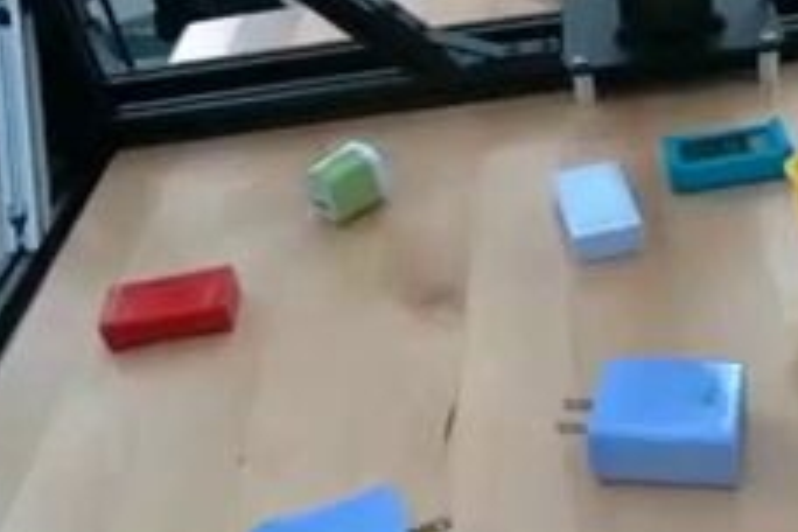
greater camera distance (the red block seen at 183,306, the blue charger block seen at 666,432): red block
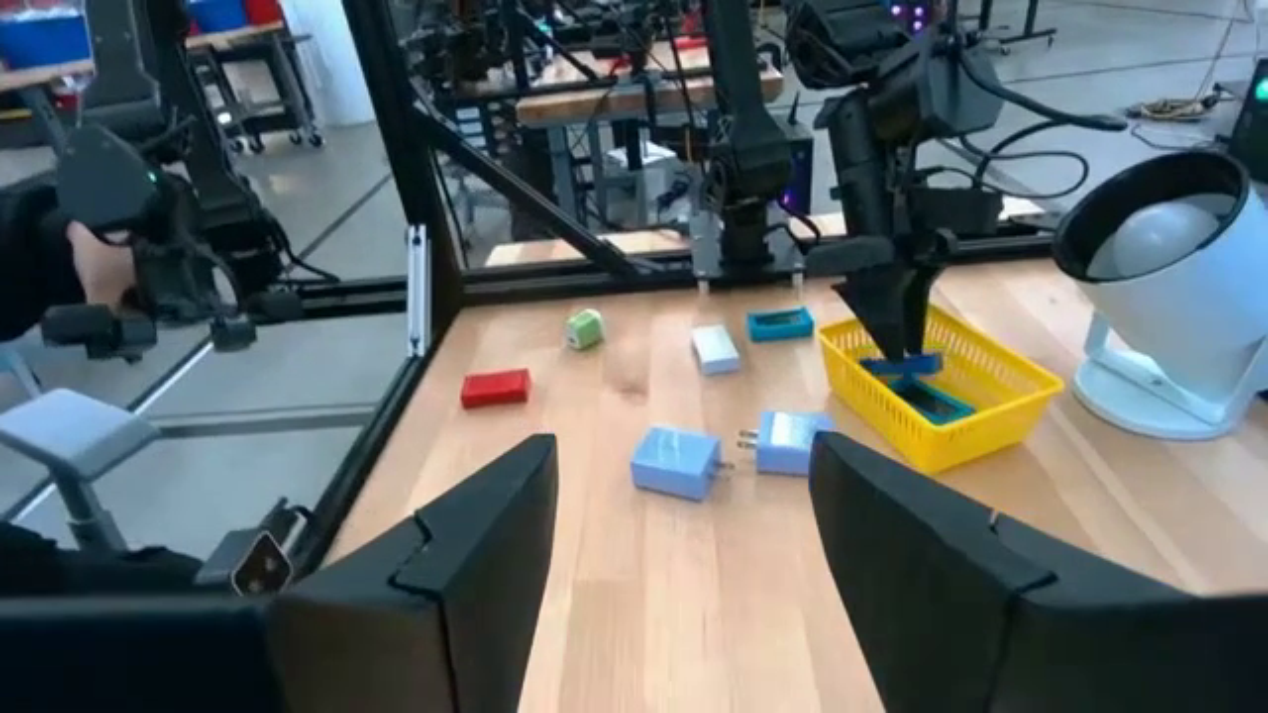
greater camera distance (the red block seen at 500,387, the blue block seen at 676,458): red block
